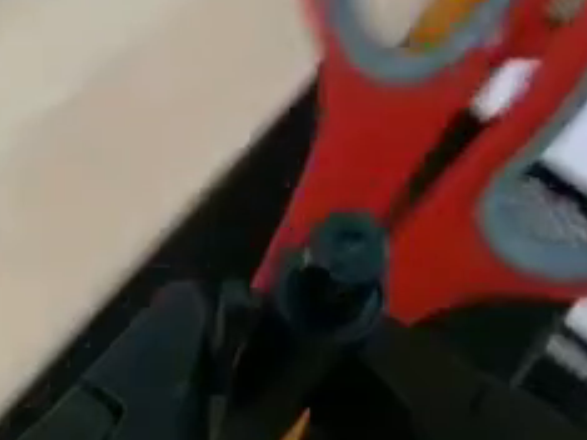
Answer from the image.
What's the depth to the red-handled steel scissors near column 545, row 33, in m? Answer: Roughly 0.119 meters
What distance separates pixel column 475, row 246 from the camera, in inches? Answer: Roughly 4.9 inches
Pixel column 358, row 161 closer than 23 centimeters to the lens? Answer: Yes
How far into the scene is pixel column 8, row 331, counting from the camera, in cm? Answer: Roughly 21.2 centimeters
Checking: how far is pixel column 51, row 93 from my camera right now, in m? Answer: Roughly 0.235 meters
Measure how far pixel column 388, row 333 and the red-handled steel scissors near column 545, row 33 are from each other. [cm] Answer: Roughly 5.5 centimeters
